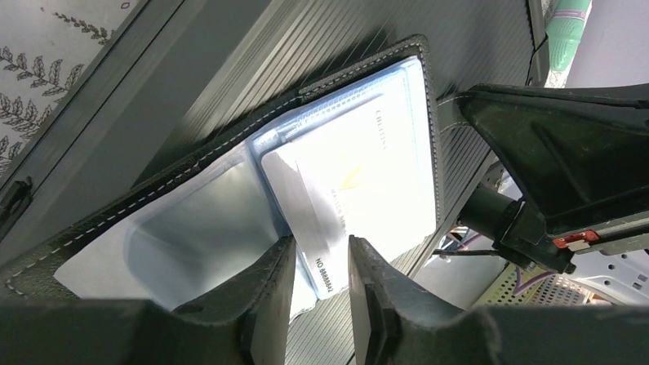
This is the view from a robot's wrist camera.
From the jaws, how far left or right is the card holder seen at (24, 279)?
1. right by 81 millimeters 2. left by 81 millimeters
2.
